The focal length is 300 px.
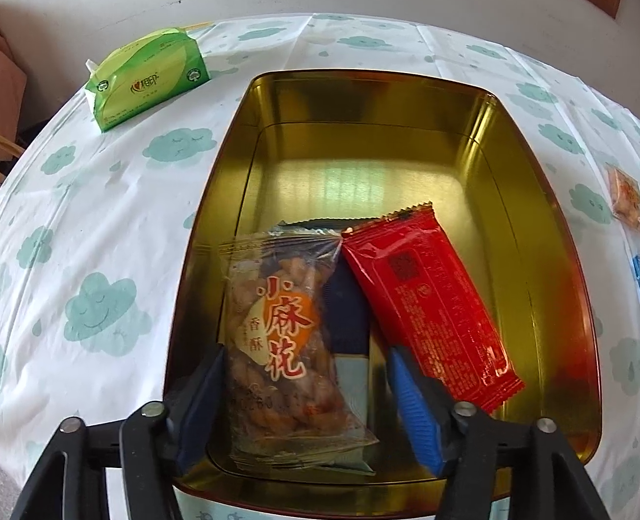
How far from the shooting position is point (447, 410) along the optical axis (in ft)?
0.240

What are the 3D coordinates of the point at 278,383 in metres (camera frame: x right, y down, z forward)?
(-0.014, 0.043, 0.099)

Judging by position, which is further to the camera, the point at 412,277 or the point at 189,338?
the point at 412,277

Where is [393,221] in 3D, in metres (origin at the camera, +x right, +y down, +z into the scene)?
(0.037, -0.019, 0.149)

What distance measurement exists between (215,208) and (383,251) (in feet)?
0.265

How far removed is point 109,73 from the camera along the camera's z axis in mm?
218

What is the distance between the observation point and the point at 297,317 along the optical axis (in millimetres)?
107

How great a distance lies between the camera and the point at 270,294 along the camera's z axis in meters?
0.115

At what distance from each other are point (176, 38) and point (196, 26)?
0.974ft

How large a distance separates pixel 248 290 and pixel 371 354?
63 millimetres

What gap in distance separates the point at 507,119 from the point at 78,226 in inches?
13.00

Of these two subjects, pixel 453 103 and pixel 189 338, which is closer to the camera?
pixel 189 338

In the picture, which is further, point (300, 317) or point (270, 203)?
point (270, 203)

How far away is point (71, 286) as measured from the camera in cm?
16.2

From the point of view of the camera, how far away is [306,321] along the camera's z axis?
10.6 cm

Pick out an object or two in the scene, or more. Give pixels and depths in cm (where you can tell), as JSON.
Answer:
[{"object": "clear fried-twist packet", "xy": [283, 341]}, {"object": "green tissue pack", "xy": [147, 78], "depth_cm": 23.0}, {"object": "dark blue packet", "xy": [349, 311], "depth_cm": 13.3}, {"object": "red packet", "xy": [431, 305], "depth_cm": 12.7}, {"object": "gold tin", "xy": [554, 232], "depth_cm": 12.3}]

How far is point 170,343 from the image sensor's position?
3.71 inches

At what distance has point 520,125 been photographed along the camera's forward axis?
23.5 cm
